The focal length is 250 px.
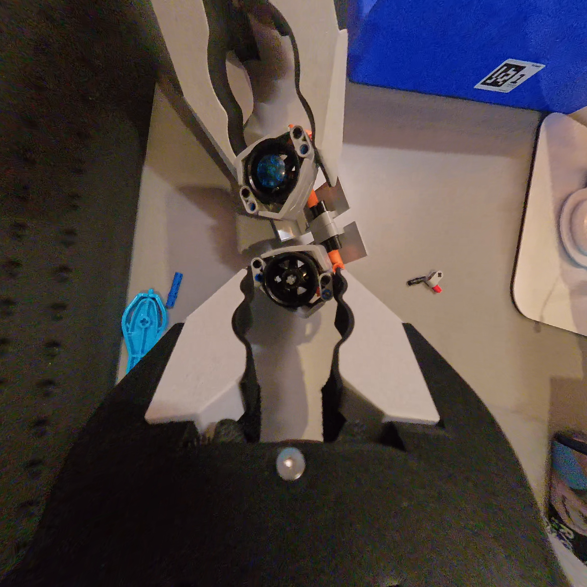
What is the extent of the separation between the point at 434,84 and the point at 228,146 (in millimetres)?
206

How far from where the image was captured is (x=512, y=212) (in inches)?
9.93

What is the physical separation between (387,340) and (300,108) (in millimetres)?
206

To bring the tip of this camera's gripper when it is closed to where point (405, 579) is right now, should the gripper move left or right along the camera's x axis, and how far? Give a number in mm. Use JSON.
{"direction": "right", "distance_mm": 16}

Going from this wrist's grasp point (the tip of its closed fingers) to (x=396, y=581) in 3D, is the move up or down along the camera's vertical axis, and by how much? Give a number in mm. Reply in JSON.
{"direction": "down", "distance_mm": 58}

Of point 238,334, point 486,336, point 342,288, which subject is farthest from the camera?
point 486,336

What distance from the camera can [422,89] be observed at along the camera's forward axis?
22.3 centimetres

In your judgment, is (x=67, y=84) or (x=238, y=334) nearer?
(x=238, y=334)

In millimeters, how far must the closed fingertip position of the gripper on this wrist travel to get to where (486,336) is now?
216

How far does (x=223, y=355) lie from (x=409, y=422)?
0.181 feet

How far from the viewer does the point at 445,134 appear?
0.771ft

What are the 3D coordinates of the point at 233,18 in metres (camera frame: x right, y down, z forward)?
(-0.031, -0.141, 0.127)

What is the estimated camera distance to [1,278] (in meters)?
0.135

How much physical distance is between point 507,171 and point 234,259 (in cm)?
28.9

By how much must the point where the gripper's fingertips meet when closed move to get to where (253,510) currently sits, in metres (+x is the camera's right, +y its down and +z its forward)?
(-0.007, 0.053, -0.109)

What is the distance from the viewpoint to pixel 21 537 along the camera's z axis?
0.134m

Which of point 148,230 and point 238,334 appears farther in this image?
point 148,230

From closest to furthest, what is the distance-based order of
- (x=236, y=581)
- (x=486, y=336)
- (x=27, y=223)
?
1. (x=236, y=581)
2. (x=27, y=223)
3. (x=486, y=336)

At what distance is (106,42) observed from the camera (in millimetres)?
153

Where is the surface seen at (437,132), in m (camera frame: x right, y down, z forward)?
(0.136, -0.152, 0.233)

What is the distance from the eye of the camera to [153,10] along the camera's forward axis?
11.0 centimetres

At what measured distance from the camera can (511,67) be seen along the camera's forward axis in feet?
0.663

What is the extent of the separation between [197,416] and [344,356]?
0.045 metres

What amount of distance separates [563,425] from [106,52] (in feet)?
1.668

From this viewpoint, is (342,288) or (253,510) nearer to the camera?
(253,510)

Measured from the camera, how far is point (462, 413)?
6.3 cm

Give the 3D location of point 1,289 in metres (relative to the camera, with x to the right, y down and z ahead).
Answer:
(-0.160, -0.002, 0.135)
